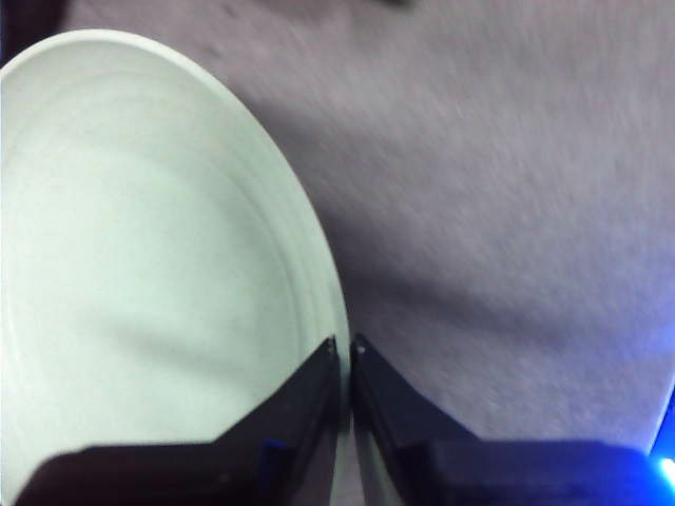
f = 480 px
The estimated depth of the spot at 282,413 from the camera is 3 inches.
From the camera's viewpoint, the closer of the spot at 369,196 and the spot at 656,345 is the spot at 656,345.
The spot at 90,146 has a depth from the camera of 7 inches.
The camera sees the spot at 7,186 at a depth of 8 inches.
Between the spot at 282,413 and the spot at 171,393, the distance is 5 inches.
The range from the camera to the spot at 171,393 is 7 inches.
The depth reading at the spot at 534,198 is 8 inches.
